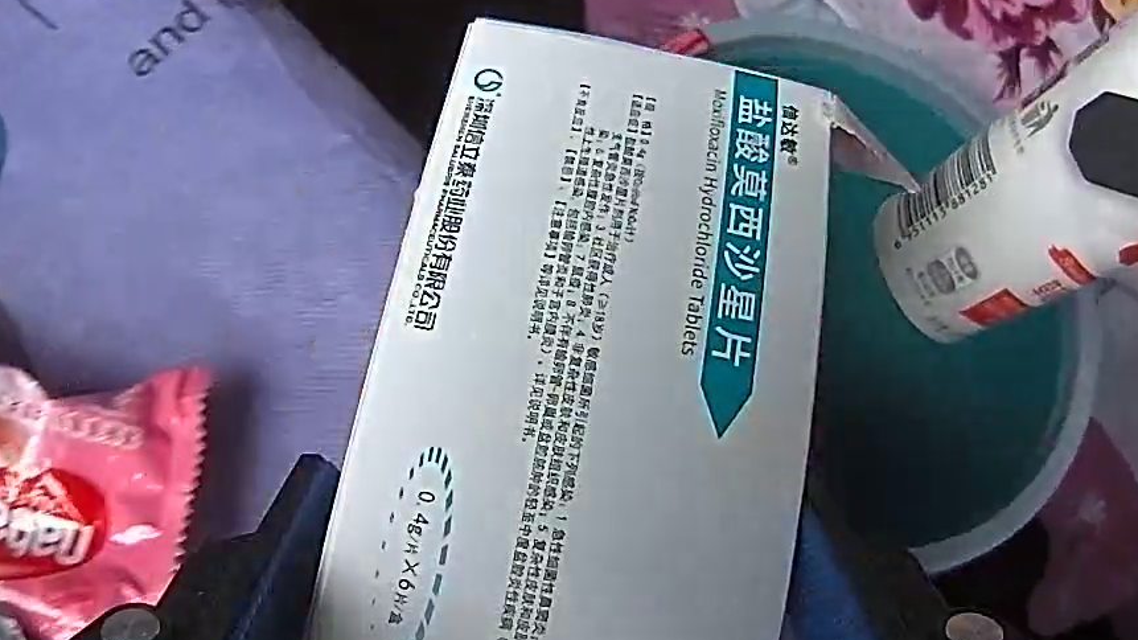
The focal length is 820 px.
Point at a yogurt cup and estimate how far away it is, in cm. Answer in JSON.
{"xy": [1047, 218], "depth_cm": 15.4}
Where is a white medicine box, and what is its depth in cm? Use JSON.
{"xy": [571, 470], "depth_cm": 10.1}
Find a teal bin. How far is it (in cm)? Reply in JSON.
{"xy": [1021, 443], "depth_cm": 28.8}
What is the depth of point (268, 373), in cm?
19.3
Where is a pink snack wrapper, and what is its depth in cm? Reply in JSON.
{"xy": [3, 496], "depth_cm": 15.0}
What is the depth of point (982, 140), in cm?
17.2
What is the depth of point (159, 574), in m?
0.149
